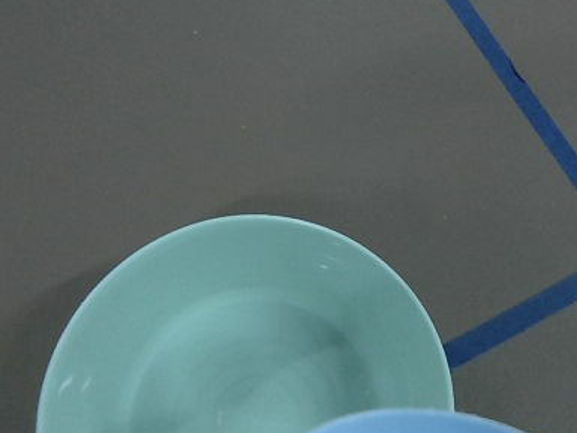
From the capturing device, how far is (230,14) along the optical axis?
31.1 centimetres

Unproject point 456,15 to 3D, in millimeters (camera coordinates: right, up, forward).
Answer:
(77, 93, 313)

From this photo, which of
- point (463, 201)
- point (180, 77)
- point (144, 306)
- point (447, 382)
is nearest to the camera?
point (447, 382)

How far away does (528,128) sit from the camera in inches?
11.46

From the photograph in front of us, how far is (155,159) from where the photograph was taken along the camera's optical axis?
0.930ft

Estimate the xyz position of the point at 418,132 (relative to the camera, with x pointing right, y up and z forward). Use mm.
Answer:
(55, 36, 289)

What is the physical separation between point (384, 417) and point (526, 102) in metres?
0.185

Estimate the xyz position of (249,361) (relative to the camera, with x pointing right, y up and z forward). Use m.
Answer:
(-0.014, -0.052, 0.250)

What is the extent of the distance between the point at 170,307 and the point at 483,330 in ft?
0.381

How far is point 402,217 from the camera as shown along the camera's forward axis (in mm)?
275

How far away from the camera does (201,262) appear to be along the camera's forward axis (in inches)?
9.32

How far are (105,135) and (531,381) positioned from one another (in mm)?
192

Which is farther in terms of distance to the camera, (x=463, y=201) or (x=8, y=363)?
(x=463, y=201)

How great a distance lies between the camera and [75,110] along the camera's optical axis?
29.1 centimetres

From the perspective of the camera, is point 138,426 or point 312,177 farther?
point 312,177

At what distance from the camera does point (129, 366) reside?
0.241 metres

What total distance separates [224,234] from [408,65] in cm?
12.7

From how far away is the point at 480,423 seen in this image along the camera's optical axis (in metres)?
0.159

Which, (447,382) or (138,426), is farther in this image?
(138,426)

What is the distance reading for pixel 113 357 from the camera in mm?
232

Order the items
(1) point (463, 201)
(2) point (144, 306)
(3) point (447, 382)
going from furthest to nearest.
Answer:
1. (1) point (463, 201)
2. (2) point (144, 306)
3. (3) point (447, 382)

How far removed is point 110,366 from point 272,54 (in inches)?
5.81

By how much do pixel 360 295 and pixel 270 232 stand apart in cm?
3.7
